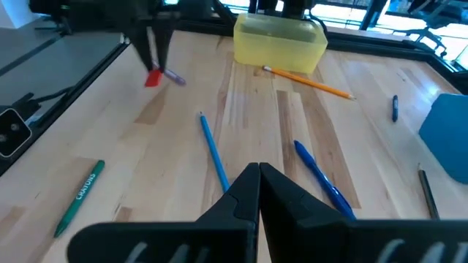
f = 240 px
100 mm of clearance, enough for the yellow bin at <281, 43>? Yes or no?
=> no
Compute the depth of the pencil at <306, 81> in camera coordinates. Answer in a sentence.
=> The camera sees the pencil at <306, 81> at a depth of 459 mm.
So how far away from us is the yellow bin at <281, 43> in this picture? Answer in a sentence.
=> The camera depth at the yellow bin at <281, 43> is 452 mm.
